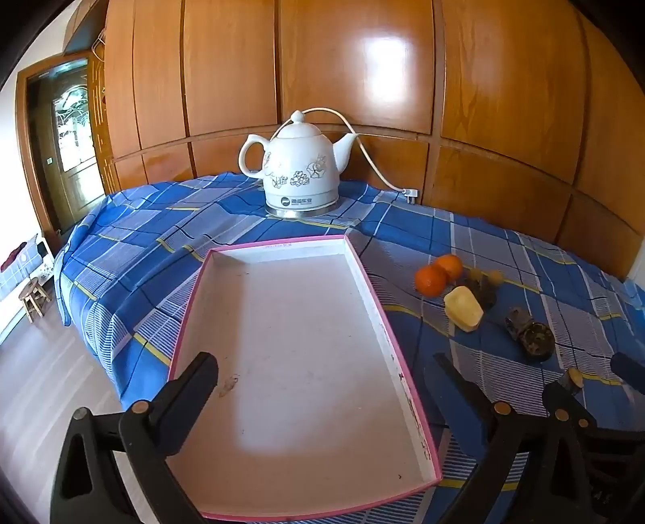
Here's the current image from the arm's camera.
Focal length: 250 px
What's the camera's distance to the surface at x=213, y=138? ~64.4 cm
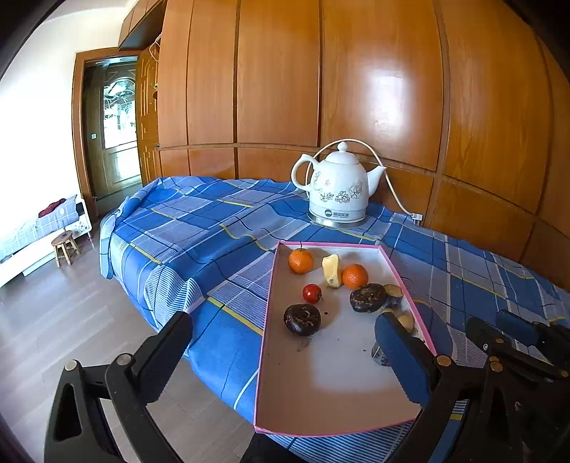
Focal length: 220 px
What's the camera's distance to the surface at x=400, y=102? ~44.6 cm
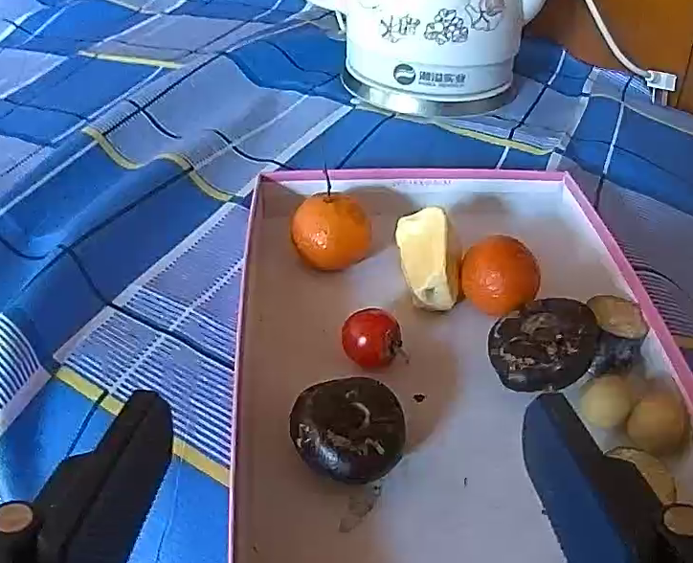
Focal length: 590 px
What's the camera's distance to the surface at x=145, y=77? ~50.6 cm
